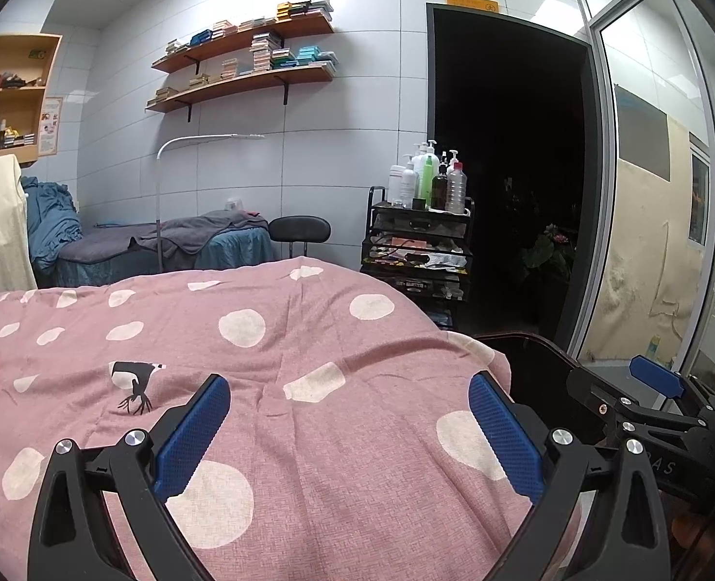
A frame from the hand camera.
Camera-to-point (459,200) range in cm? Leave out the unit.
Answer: 94.2
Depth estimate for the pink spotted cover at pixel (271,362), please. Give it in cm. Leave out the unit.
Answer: 36.6
